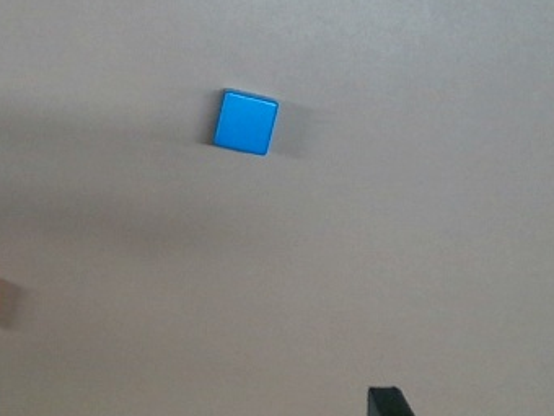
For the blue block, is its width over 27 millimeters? yes
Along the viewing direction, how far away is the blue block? approx. 569 millimeters
